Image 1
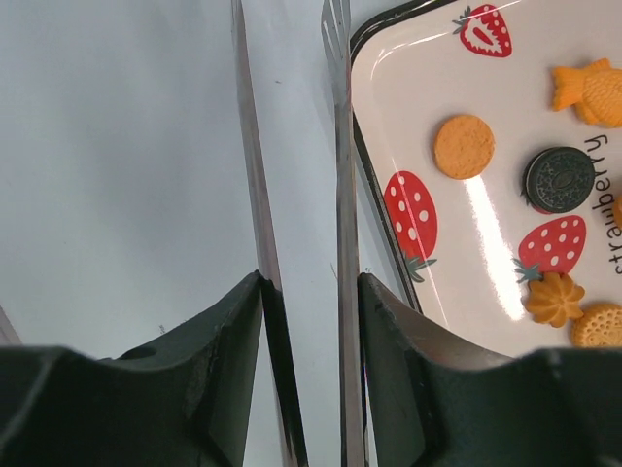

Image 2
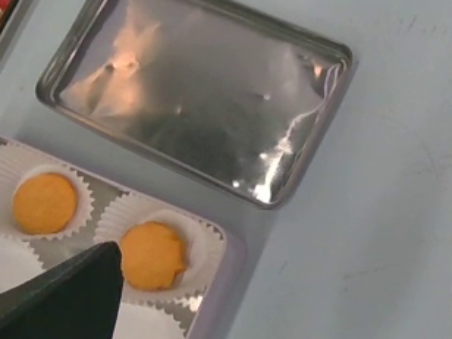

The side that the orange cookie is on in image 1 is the right.
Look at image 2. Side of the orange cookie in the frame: left.
